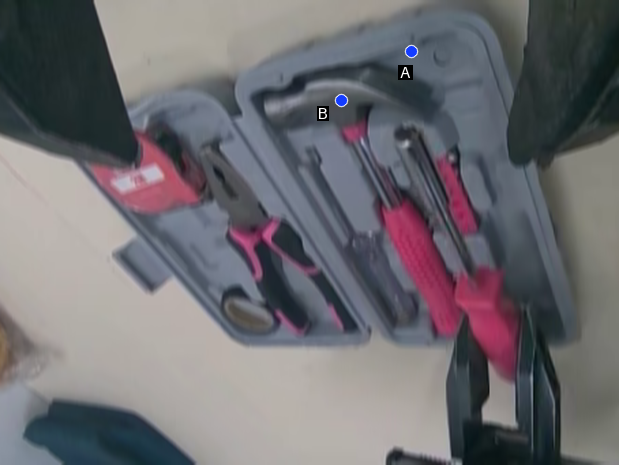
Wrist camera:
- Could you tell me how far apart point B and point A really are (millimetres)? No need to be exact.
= 38
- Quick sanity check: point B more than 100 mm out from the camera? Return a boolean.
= True
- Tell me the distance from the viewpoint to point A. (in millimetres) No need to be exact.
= 219
